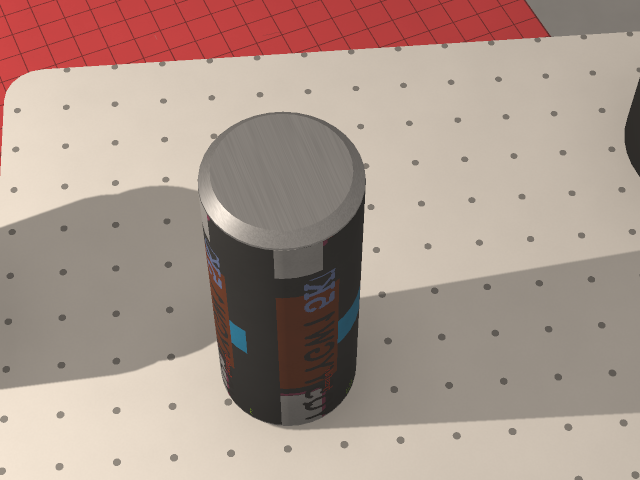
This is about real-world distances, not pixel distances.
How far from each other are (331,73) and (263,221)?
0.714 ft

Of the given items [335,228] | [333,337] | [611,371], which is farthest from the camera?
[611,371]

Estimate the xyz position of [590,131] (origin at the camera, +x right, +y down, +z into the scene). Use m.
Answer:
(0.119, -0.048, 0.607)

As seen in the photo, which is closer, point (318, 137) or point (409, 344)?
point (318, 137)

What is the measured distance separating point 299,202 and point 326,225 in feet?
0.037

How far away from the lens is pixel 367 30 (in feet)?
2.102

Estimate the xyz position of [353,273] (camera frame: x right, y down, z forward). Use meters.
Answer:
(0.011, 0.011, 0.458)

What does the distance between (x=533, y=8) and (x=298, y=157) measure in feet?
3.548

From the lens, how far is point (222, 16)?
645mm

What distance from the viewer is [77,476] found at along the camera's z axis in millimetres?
518

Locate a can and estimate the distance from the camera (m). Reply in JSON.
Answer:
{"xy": [284, 263], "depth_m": 0.426}

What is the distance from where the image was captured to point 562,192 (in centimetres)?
58.9

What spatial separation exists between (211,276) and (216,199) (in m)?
0.047

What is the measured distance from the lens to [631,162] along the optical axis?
23.50 inches

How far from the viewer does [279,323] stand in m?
0.458

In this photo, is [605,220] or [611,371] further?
[605,220]

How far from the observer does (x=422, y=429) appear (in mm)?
529

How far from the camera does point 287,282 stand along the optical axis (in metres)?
0.436
